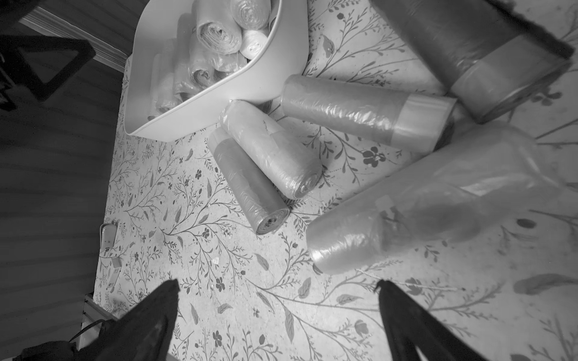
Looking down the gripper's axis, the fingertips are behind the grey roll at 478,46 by 91 mm.
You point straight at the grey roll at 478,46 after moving 128 mm to the right and 100 mm up.
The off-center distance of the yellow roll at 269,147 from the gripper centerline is 13 mm to the left.
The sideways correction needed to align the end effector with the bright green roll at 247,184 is 39 mm to the left.
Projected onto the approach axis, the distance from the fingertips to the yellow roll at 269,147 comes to 136 mm.
